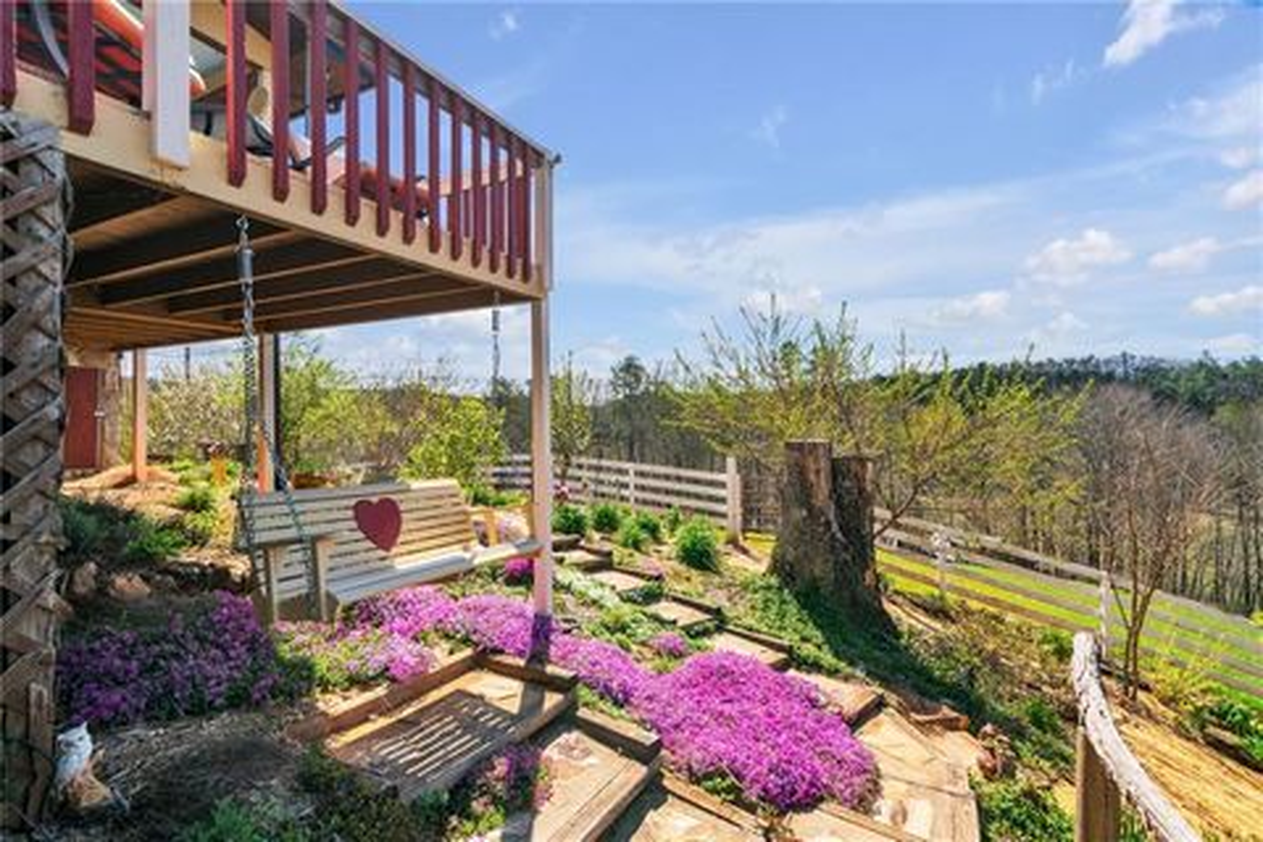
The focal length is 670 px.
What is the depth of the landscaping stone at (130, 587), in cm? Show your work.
Endpoints: (108, 587), (151, 587)
Physical size ≈ 24.1 cm
Size in the image = 151 - 108 = 43 px
Depth = focal length * physical size / size in the image = 670 * 24.1 / 43 = 375.5 cm
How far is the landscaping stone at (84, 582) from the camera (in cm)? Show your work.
Endpoints: (84, 561), (84, 598)
Physical size ≈ 20.2 cm
Size in the image = 598 - 561 = 37 px
Depth = focal length * physical size / size in the image = 670 * 20.2 / 37 = 365.8 cm
